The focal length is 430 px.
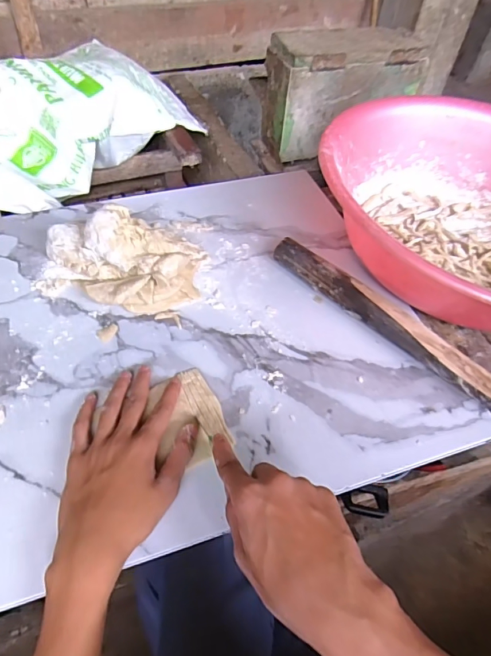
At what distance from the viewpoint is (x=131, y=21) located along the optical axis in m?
1.402

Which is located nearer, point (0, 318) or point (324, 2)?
point (0, 318)

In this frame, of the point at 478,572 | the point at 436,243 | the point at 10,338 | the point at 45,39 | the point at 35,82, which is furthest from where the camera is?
the point at 45,39

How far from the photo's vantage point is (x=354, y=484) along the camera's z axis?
1.280ft

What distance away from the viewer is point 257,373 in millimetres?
460

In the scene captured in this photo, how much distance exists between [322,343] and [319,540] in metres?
0.244

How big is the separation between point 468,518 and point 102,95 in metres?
1.435

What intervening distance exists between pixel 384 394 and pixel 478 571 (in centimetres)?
100.3

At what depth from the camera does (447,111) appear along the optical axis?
636 mm

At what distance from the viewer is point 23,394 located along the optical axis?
43.5 centimetres

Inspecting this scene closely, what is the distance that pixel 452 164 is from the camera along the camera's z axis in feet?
2.227

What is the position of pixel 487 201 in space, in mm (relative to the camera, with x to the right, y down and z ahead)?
(380, -198, 682)

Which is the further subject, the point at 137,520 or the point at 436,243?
the point at 436,243

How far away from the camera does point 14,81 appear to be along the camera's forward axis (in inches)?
36.90

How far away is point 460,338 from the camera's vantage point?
0.521 m

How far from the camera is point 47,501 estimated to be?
14.53 inches

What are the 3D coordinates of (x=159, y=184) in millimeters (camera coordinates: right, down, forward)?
(-251, -421, 1272)

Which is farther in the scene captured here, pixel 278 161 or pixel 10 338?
pixel 278 161

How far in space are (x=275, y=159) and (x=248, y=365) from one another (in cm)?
75.0

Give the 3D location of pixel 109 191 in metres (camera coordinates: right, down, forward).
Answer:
(-0.394, -0.394, 1.254)

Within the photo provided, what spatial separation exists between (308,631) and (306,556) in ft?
0.127

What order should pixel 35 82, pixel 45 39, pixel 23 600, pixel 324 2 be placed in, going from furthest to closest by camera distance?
pixel 324 2 → pixel 45 39 → pixel 35 82 → pixel 23 600

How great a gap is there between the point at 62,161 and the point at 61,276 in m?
0.565
